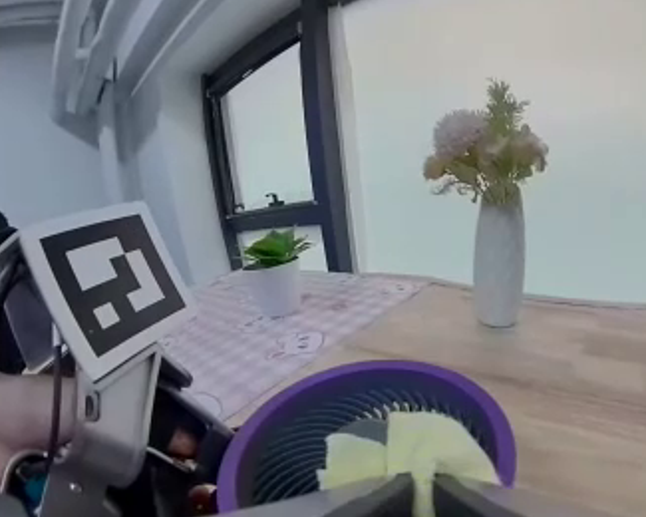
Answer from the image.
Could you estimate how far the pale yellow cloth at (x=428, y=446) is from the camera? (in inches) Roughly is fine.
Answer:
roughly 4 inches
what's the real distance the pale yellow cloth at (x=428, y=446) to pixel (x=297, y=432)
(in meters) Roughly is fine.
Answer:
roughly 0.10 meters
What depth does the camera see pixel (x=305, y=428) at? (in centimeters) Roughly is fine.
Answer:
roughly 17 centimeters
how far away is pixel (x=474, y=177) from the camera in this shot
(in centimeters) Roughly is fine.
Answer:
roughly 36 centimeters
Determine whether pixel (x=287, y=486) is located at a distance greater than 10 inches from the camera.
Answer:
no
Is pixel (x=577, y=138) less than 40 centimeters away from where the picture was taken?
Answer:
no
